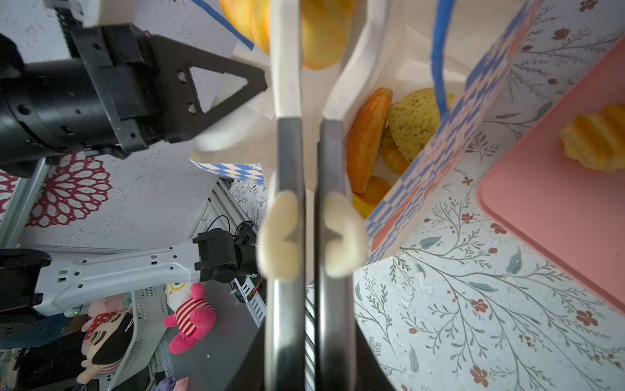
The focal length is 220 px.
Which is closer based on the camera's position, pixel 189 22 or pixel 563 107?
pixel 563 107

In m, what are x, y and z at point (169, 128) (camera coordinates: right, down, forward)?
(-0.105, -0.042, 0.161)

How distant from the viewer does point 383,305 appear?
339mm

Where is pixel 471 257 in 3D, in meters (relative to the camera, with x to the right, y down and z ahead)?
(0.213, 0.084, 0.290)

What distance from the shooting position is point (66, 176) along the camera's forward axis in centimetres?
47.7

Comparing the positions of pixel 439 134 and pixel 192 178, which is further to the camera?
pixel 192 178

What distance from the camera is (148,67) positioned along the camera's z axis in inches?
5.64

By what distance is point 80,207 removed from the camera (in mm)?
519

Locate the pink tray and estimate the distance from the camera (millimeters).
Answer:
[557,203], 253 millimeters

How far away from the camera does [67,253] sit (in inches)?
12.59

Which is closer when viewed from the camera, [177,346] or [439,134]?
[439,134]

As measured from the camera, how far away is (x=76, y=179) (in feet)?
1.611

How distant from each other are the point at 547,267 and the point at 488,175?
0.115 meters

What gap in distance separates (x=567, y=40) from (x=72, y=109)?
52.8 centimetres

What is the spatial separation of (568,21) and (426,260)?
35.2cm

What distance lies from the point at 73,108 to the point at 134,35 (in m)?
0.063

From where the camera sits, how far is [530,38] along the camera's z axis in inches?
12.17

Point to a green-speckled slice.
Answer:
(412, 121)

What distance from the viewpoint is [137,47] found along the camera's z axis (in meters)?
0.129
